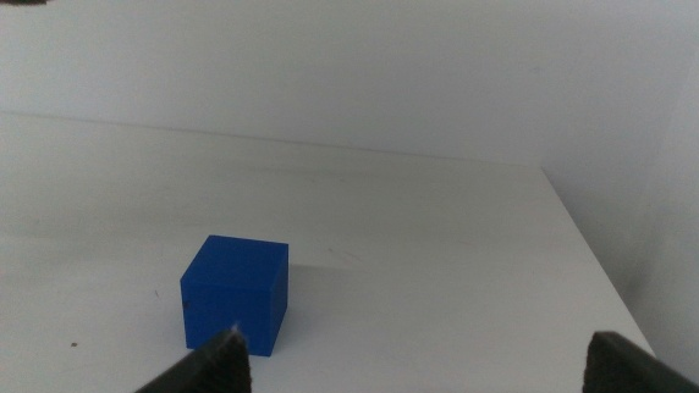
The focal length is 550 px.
- How much more must the gripper move forward for its fingers to be level with the blue cube at (235, 293)? I need it in cm.
- About 17.9 centimetres.
- Looking at the image, how far left or right of the fingertips is the blue cube at (235, 293)? I need it in cm.
- 9.6 centimetres to the left.
